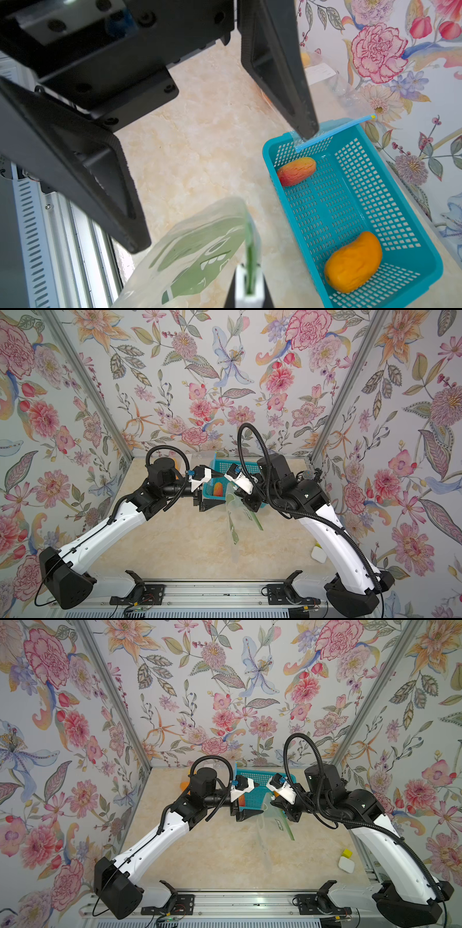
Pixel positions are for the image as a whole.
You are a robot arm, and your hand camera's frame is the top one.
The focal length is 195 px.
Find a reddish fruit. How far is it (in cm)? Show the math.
Position in the image: (296, 171)
Edges: (293, 161), (302, 181)
Size in the image = √((302 - 293)² + (181 - 161)²) = 22 px
Actual size ≈ 5.0 cm
Distance = focal length × actual size / size in the image = 195 × 5.0 / 22 = 44.3 cm
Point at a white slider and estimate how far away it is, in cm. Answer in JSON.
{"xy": [249, 290], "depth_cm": 7.6}
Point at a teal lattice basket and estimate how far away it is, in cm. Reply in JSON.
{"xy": [432, 265], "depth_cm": 38.4}
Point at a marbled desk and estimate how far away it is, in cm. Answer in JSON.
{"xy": [206, 136], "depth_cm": 52.3}
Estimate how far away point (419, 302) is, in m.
0.449
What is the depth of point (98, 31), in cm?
8.4
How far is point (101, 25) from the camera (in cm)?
8.4
